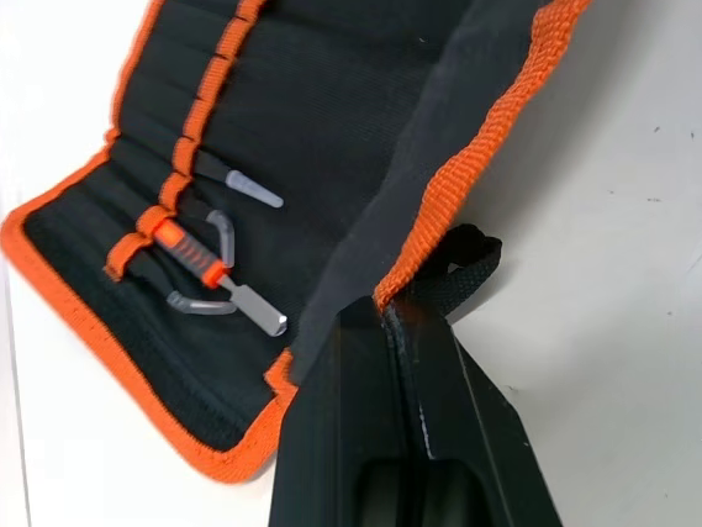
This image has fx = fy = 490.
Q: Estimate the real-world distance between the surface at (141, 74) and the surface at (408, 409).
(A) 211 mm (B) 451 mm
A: A
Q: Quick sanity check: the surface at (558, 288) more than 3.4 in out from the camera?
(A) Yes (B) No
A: A
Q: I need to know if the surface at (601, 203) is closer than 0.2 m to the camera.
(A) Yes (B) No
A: A
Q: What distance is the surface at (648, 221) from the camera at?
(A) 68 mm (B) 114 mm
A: B
